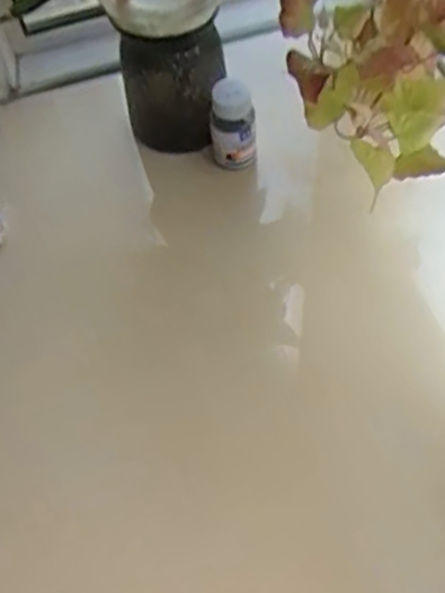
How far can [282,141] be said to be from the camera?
869mm

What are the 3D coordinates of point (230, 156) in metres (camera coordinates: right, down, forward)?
(0.008, -0.136, 0.679)

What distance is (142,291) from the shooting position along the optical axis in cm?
92.8

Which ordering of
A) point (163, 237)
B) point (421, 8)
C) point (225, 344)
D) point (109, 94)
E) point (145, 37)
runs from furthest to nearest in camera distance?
point (225, 344)
point (163, 237)
point (109, 94)
point (145, 37)
point (421, 8)

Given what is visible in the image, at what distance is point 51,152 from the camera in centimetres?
78.2

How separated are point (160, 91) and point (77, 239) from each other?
244 millimetres

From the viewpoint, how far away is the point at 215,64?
66.0cm

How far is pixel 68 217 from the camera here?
0.827 metres

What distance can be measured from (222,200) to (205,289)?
7.47 inches

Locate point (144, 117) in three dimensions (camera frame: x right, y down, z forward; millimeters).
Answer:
(-78, -178, 706)

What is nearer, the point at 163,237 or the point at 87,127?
the point at 87,127

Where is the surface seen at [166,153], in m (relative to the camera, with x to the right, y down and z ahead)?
(-0.059, -0.148, 0.730)

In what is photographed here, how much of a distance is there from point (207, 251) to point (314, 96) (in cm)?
39.5

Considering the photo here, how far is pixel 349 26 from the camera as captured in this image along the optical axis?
0.542 m

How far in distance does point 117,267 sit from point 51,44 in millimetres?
262

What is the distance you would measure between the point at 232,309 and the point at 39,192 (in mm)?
365

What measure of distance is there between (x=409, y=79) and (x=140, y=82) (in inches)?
9.85

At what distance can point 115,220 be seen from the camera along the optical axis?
33.08 inches

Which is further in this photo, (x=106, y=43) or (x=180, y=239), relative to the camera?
(x=180, y=239)

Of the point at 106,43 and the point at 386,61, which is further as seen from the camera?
the point at 106,43

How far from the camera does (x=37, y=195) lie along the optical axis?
0.799 m

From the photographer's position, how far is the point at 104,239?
33.37 inches

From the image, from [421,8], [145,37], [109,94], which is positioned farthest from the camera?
[109,94]
